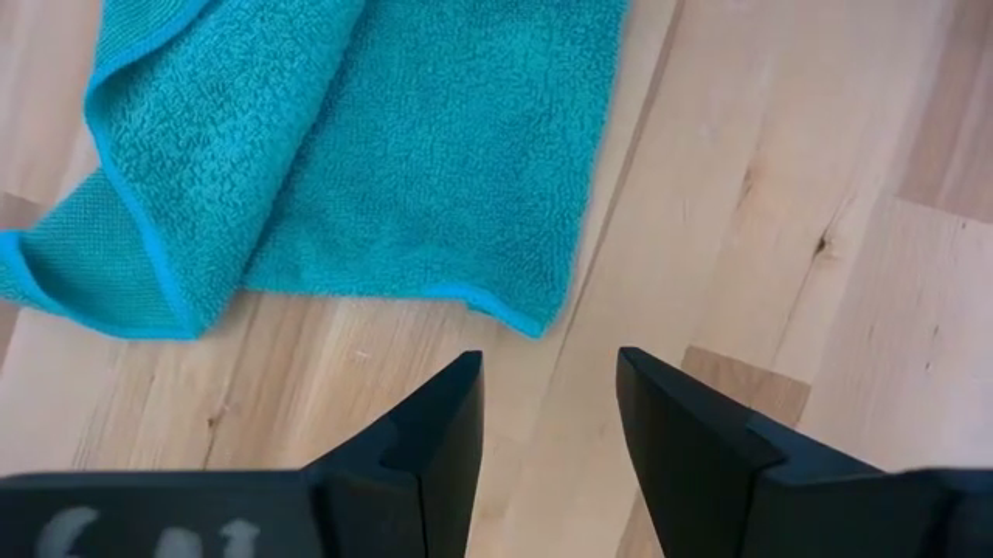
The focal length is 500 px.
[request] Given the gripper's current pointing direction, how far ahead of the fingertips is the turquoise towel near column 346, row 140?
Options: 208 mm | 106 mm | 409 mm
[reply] 106 mm
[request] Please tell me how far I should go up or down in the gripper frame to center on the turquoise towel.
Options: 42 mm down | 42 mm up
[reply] 42 mm up
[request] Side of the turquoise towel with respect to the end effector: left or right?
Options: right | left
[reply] left
